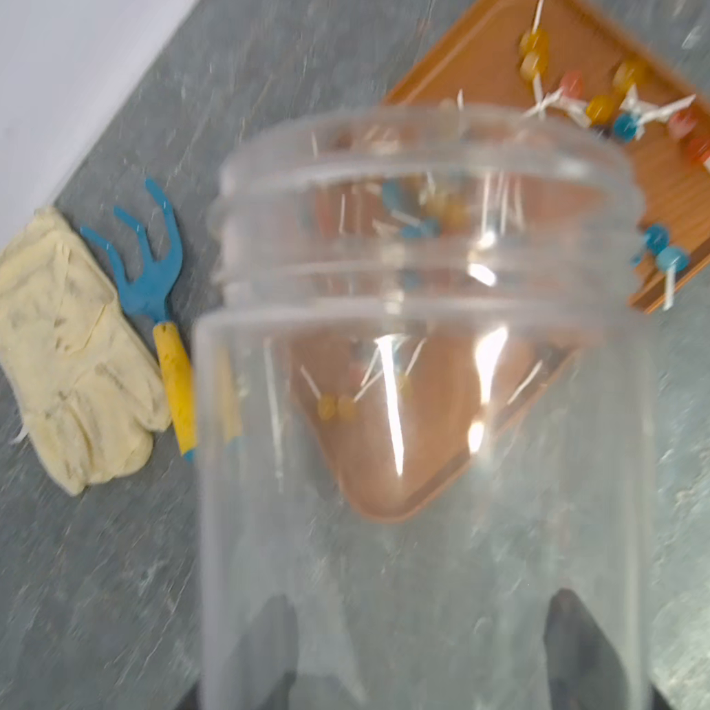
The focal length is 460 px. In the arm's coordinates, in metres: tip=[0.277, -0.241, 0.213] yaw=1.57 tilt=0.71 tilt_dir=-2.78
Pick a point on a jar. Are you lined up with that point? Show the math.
Jar: pixel (423, 380)
Where the gripper would land if lowered vertically: (410, 621)
Gap right in the picture ≈ 0.008 m
Gap up in the picture ≈ 0.044 m
Picture right, in the arm's axes = (cos(yaw), sin(yaw)) = (cos(1.57), sin(1.57)) = (0.001, 1.000)
Picture up, in the arm's axes = (-sin(yaw), cos(yaw)) = (-1.000, 0.001)
Move = gap right × picture right + gap up × picture up = 0.008 × (0.001, 1.000) + 0.044 × (-1.000, 0.001) = (-0.044, 0.008) m
Target = tip + move = (0.277, -0.241) + (-0.044, 0.008) = (0.233, -0.233) m
Distance to move = √((-0.044)² + 0.008²) = 0.045 m
Lined up (within 0.02 m)? 0.045 ≥ 0.02, so no
